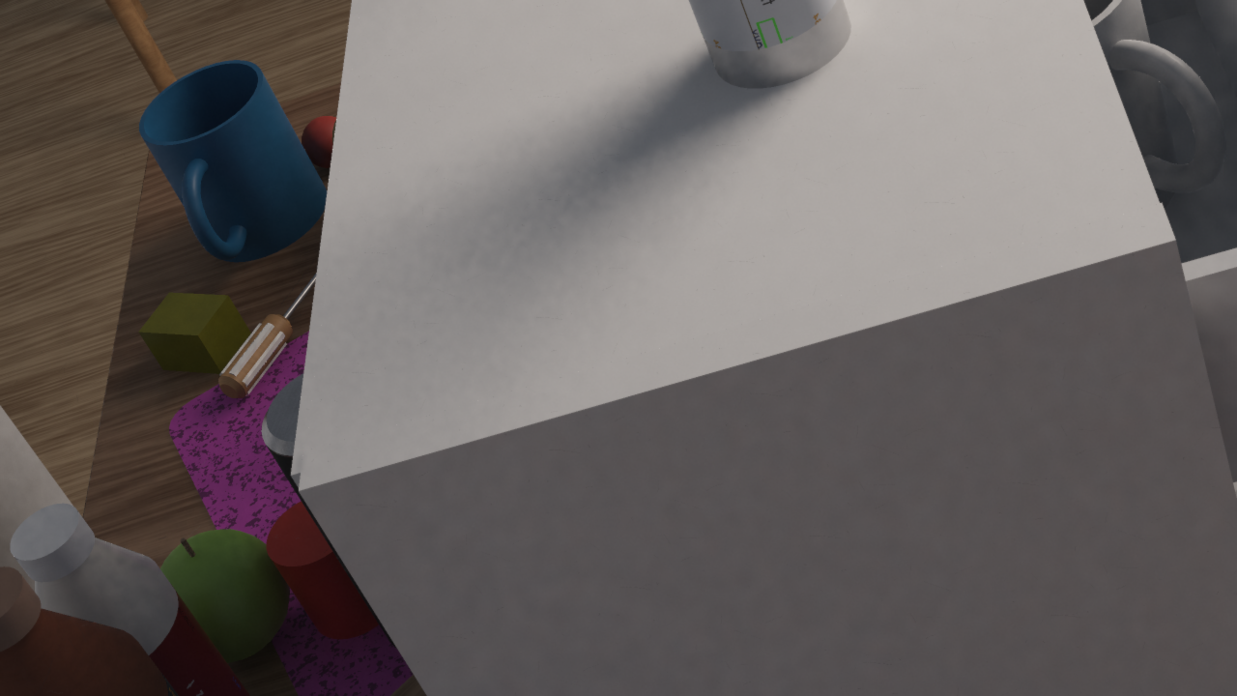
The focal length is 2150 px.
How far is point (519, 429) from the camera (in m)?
0.609
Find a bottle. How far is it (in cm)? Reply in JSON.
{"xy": [120, 597], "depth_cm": 85.6}
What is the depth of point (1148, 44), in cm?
71.0
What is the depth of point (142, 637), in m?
0.860
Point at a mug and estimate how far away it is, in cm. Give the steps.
Location: (234, 163)
Endpoints: (186, 76), (280, 249)
Size in pixels = √((280 - 186)² + (249 - 76)²) = 197 px
Physical size ≈ 11.4 cm
Distance = focal length · physical size / size in pixels = 2150 · 11.4 / 197 = 124.4 cm
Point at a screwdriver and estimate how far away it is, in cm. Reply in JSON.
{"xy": [259, 351], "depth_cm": 112.7}
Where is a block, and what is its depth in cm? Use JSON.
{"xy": [194, 333], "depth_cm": 113.5}
